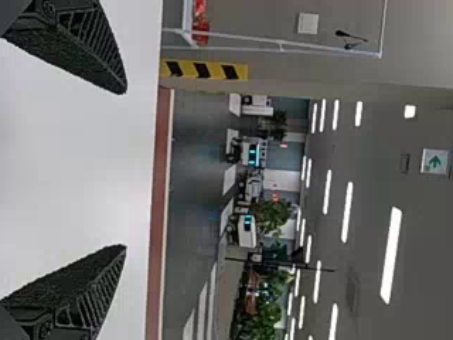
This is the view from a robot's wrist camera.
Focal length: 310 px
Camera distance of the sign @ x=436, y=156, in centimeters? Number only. 282.2
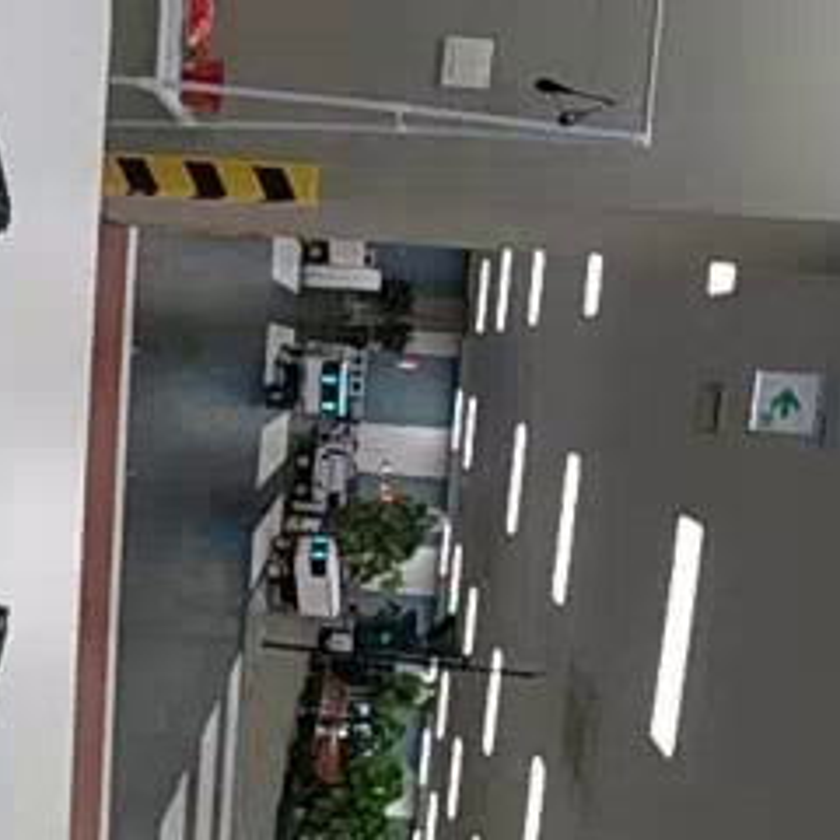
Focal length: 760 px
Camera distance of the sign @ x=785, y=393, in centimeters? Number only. 280.2
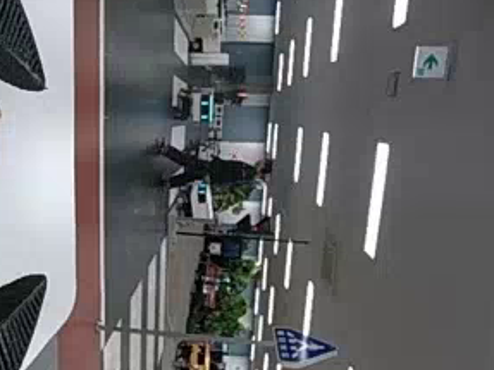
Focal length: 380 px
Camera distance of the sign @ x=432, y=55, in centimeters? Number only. 275.7
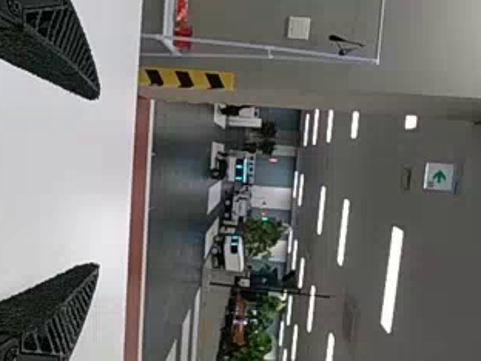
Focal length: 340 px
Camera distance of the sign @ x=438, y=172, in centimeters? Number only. 281.3
